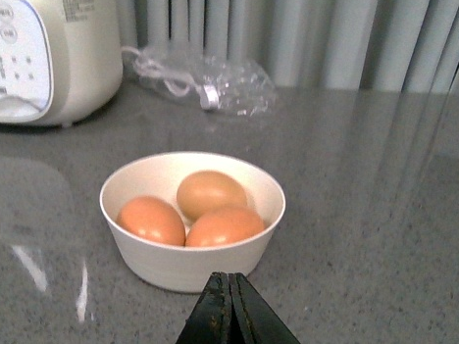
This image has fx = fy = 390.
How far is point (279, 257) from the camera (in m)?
0.27
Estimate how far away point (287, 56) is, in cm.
64.5
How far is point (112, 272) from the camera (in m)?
0.26
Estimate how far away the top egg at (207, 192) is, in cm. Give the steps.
True size ~ 4.7 cm
Endpoints: (177, 201), (239, 183)
Apparent size = sqrt((239 - 177)**2 + (201 - 183)**2) = 65 px
Depth = focal length * true size / apparent size = 390 * 4.7 / 65 = 28.2 cm
